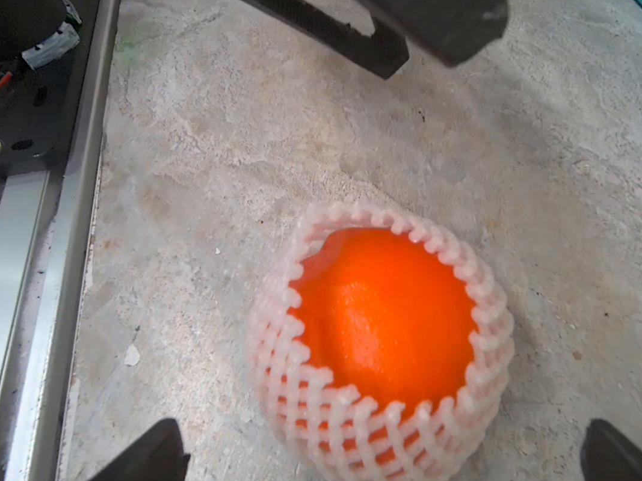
(1) State the gripper-frame displacement from the fingertips to the orange at pixel (x=387, y=318). No need to be exact.
Solution: Go 0 cm right, 1 cm up and 3 cm forward.
